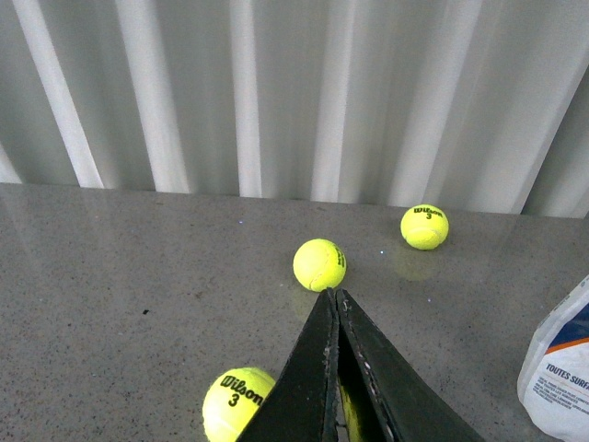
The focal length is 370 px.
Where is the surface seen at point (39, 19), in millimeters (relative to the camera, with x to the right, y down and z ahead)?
(-349, -283, 499)

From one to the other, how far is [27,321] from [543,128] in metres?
0.757

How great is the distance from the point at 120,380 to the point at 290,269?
0.796 ft

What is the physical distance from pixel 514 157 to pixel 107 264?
2.142ft

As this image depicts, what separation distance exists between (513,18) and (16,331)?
73.7cm

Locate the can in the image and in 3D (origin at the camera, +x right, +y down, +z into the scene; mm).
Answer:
(557, 369), at (222, 121, 307)

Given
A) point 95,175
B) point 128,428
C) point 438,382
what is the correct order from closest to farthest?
1. point 128,428
2. point 438,382
3. point 95,175

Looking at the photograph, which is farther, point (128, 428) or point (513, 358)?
point (513, 358)

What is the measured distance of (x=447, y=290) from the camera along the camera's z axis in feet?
1.618

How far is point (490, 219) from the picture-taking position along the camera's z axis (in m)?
0.658

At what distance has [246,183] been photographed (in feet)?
2.150

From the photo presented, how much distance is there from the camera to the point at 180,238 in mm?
557

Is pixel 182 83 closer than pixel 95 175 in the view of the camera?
Yes

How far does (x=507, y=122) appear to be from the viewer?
1.909 ft

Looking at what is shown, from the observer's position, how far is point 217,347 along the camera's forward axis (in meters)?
0.396

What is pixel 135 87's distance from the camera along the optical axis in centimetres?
56.9

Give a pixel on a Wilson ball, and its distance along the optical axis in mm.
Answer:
(237, 403), 283 mm

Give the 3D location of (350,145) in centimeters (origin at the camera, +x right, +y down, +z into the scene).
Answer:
(9.3, -13.2, 60.5)

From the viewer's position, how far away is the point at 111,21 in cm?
52.6
